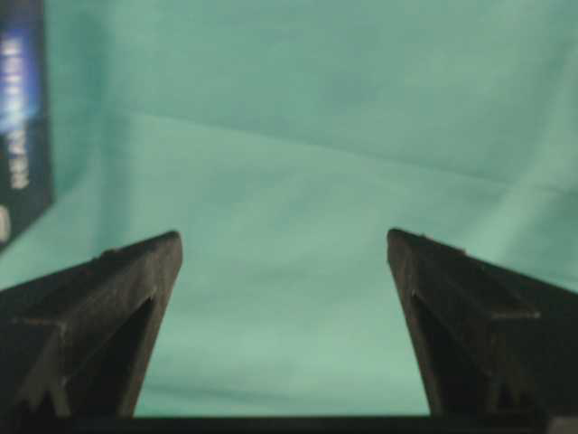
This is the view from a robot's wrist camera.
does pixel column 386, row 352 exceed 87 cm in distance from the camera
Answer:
No.
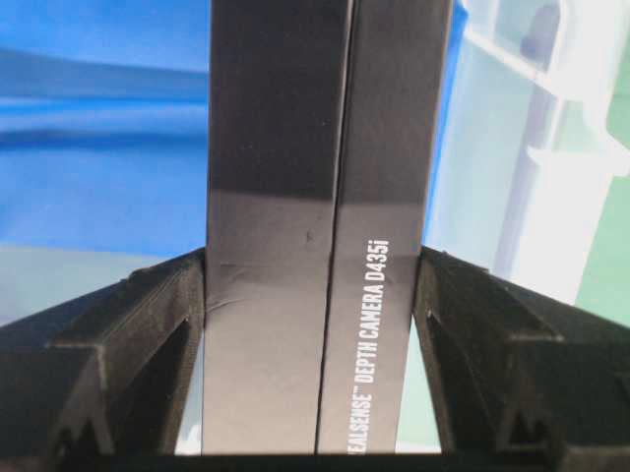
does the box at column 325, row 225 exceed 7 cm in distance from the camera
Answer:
Yes.
